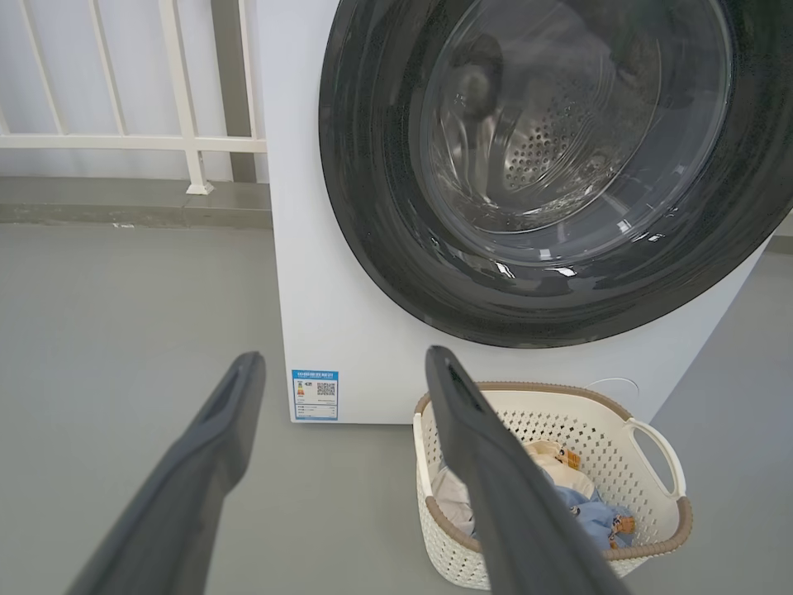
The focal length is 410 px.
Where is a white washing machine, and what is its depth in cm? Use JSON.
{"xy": [546, 155], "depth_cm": 45.0}
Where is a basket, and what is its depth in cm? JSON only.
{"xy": [568, 416], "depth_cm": 56.1}
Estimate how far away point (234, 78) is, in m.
1.12
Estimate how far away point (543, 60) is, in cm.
39.3
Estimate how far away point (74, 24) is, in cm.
102.1
